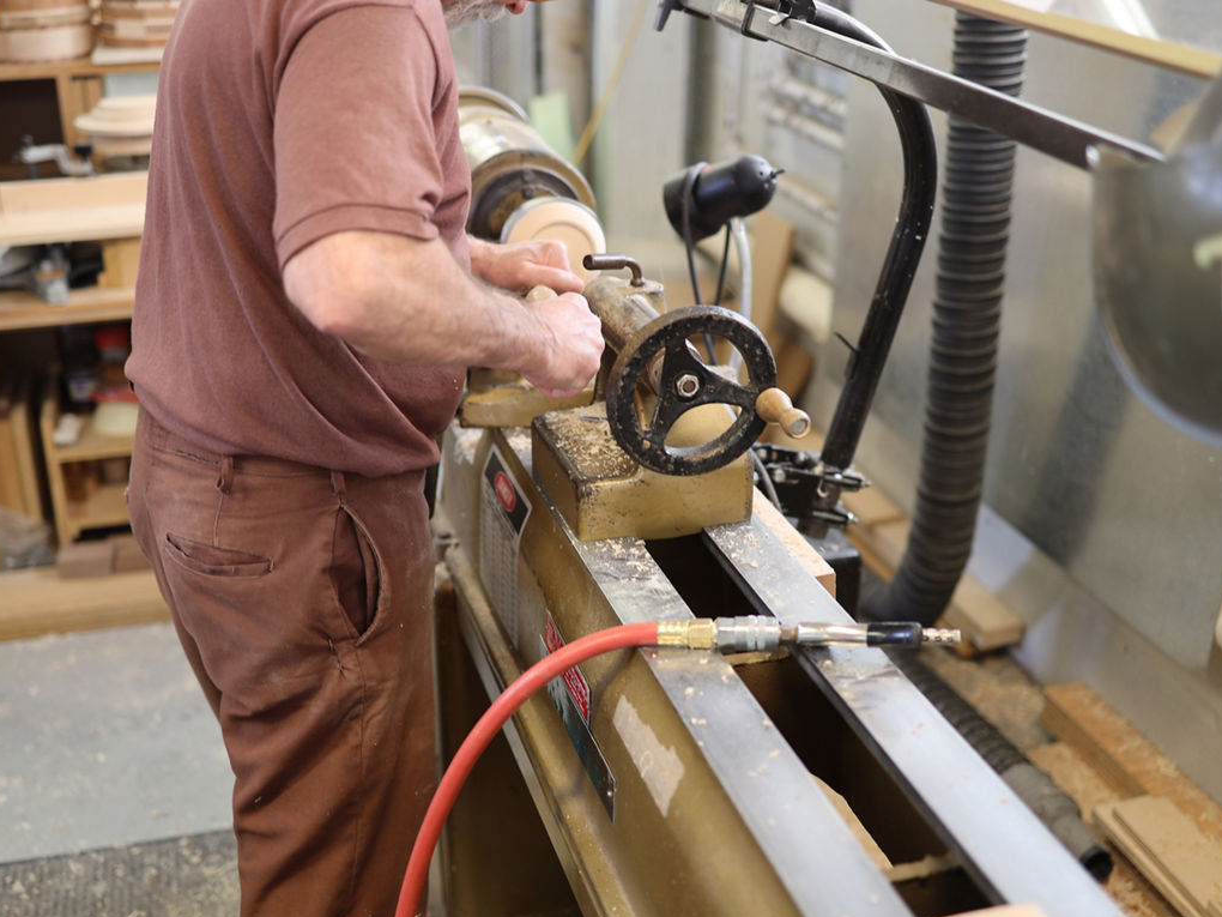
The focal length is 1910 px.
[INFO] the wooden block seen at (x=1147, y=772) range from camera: 2.24 m.
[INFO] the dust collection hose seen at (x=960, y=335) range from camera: 2.07 m.
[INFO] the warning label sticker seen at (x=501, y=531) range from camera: 1.74 m.
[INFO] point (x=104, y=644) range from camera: 2.76 m.
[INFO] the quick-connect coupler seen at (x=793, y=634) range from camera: 1.38 m.
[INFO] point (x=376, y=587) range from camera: 1.65 m.
